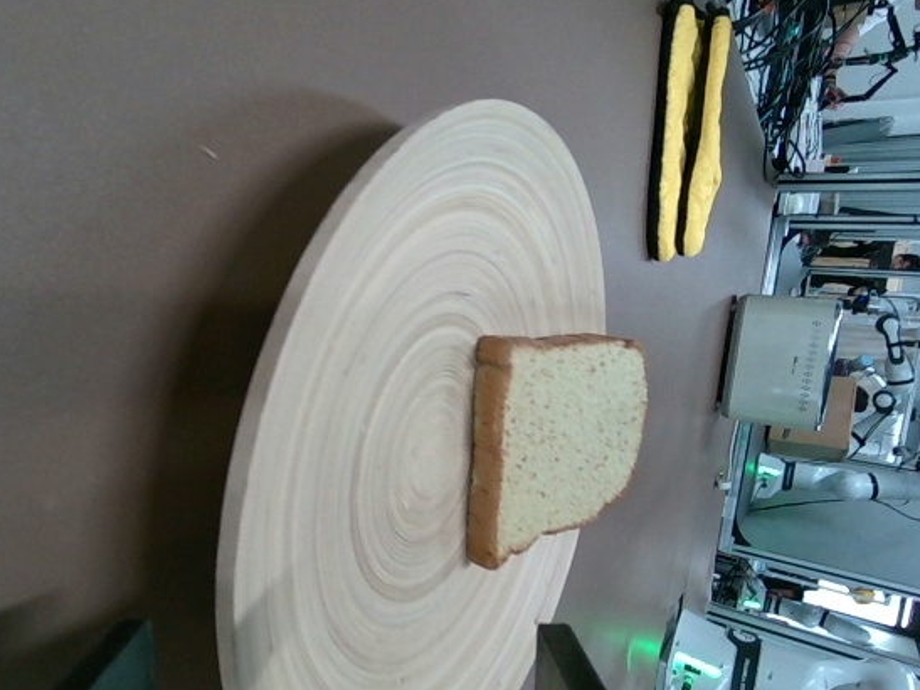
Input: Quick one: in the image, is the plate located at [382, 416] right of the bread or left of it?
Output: Left.
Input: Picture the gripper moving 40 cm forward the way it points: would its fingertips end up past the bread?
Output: Yep.
